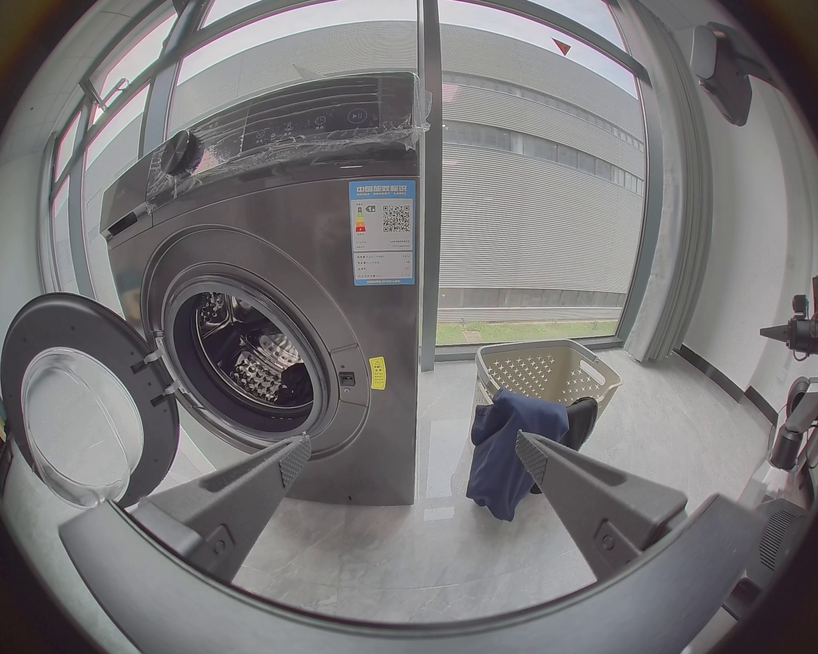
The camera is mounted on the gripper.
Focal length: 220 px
Which of these two is further from the camera: the small yellow sticker, the washing machine?
small yellow sticker
Q: distance between the small yellow sticker and the washing machine? I need it in inches. Round it. Number only.
9
Across, is the blue-edged label bigger than 1 in?
Yes.
